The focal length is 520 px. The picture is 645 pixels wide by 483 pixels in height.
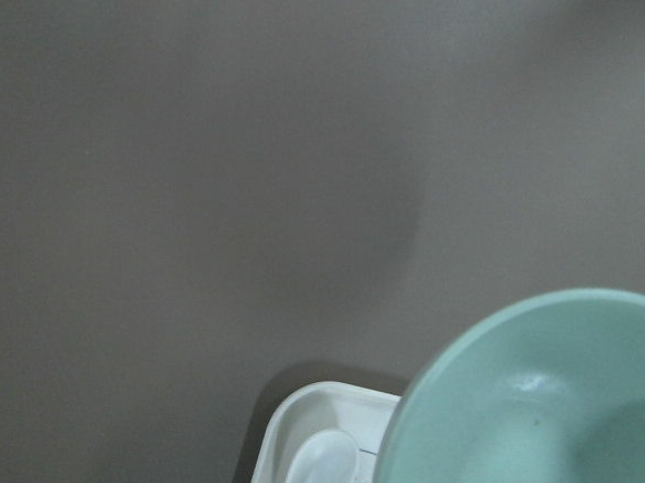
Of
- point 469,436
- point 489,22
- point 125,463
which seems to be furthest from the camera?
point 489,22

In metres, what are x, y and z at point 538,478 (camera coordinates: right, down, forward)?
(0.081, 0.089, 0.191)

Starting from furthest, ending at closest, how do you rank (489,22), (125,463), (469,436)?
(489,22) > (125,463) > (469,436)

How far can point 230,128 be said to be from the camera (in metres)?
0.280

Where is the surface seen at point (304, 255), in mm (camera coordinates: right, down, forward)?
(-10, 8, 289)

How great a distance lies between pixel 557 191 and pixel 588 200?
24mm

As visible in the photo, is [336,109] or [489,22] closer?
[336,109]

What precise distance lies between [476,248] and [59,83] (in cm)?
24.6

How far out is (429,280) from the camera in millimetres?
306

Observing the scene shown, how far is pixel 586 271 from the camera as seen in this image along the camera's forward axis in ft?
1.087

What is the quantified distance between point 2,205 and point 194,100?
0.107 m

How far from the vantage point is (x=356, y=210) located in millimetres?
296

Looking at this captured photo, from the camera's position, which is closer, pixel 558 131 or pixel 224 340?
pixel 224 340

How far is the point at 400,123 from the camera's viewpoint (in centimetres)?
30.3

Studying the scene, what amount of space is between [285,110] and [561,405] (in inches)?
7.80

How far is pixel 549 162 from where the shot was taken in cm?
32.6

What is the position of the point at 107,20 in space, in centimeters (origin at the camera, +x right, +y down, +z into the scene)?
(-11.0, -11.3, 26.7)

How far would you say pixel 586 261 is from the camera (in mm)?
331

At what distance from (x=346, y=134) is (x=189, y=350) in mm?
146

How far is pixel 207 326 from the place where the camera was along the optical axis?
27.7 centimetres

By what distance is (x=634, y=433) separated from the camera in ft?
0.611

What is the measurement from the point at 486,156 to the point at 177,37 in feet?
0.625
